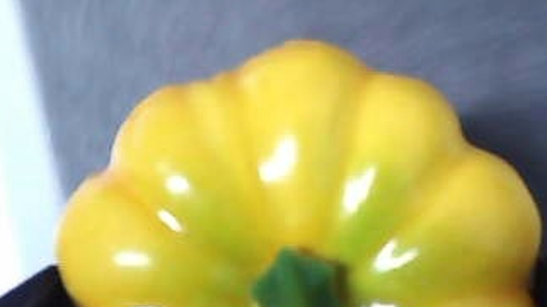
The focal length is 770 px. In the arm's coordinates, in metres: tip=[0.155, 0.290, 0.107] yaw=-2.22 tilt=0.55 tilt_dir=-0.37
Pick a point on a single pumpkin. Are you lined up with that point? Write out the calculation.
Single pumpkin: pixel (302, 295)
Spot straight below the gripper: (304, 289)
Gap right in the image ≈ 0.003 m
Gap up in the image ≈ 0.001 m
Image right, in the arm's axes = (cos(yaw), sin(yaw)) = (cos(-2.22), sin(-2.22)) = (-0.605, -0.797)
Image up, in the arm's axes = (-sin(yaw), cos(yaw)) = (0.797, -0.605)
Move = gap right · image right + gap up · image up = 0.003 · (-0.605, -0.797) + 0.001 · (0.797, -0.605) = (-0.001, -0.003) m
Target = tip + move = (0.155, 0.290) + (-0.001, -0.003) = (0.154, 0.287) m
Distance to move = √((-0.001)² + (-0.003)²) = 0.003 m
Lined up (within 0.02 m)? 0.003 < 0.02, so yes
